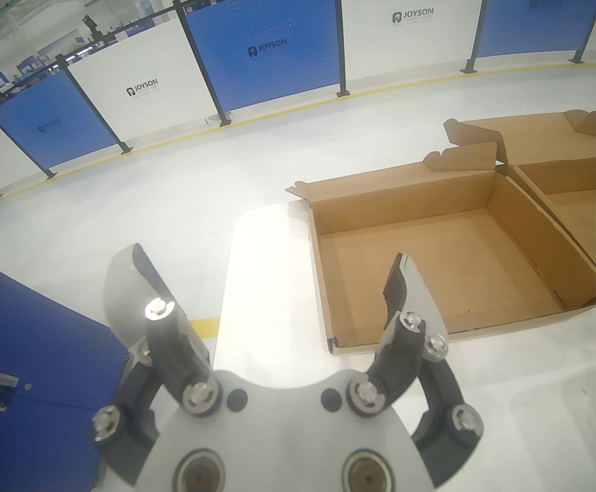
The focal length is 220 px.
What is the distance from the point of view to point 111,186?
2.516m

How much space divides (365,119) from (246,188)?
4.658ft

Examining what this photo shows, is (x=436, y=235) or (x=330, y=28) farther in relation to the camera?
(x=330, y=28)

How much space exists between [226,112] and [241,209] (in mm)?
2091

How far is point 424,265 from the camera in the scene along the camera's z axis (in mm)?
336

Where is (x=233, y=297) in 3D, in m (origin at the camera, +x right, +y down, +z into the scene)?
(-0.093, 0.088, 0.374)

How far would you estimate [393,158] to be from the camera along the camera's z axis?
5.622ft

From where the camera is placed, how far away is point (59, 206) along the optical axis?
249.8 centimetres

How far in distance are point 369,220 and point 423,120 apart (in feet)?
7.263

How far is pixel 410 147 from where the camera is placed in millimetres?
1755

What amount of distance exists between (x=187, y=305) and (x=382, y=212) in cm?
124.1

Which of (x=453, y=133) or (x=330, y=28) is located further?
(x=330, y=28)

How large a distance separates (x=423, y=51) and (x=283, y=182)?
7.822 ft

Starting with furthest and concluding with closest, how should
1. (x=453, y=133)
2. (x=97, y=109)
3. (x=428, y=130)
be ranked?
1. (x=97, y=109)
2. (x=428, y=130)
3. (x=453, y=133)

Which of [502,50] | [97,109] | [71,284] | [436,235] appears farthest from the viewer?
[97,109]

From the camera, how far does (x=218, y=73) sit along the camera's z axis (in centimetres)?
257.8

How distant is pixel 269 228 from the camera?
0.462m

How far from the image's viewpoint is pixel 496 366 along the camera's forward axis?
240 millimetres

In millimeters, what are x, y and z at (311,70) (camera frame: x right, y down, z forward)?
(258, -2073, 2556)

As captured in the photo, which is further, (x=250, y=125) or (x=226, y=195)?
(x=250, y=125)

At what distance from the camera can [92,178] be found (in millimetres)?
2818

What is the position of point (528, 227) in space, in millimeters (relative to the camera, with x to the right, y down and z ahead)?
(347, -26, 300)

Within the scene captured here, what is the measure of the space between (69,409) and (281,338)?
1085mm
